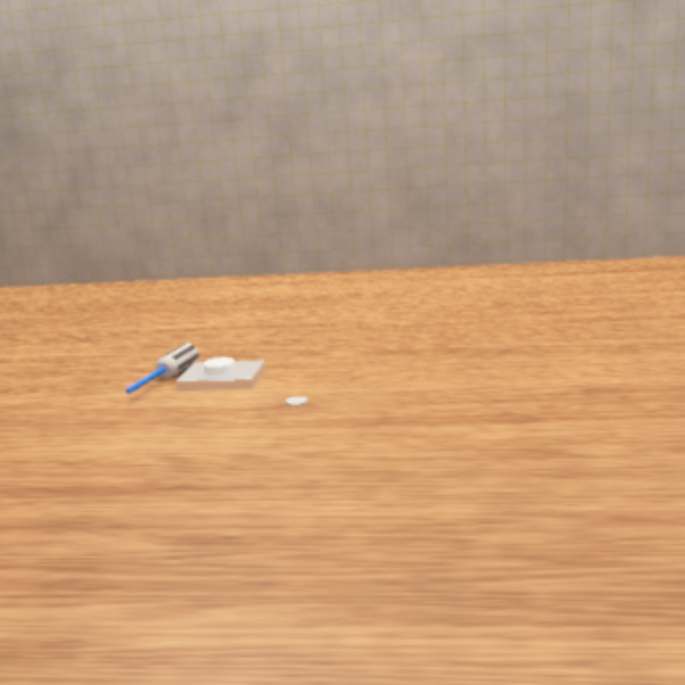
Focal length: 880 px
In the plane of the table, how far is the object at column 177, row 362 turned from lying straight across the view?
72°
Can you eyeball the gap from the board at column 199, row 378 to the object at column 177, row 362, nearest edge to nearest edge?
0.007 meters
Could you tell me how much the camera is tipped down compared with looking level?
15°
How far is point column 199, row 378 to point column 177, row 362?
0.051 meters
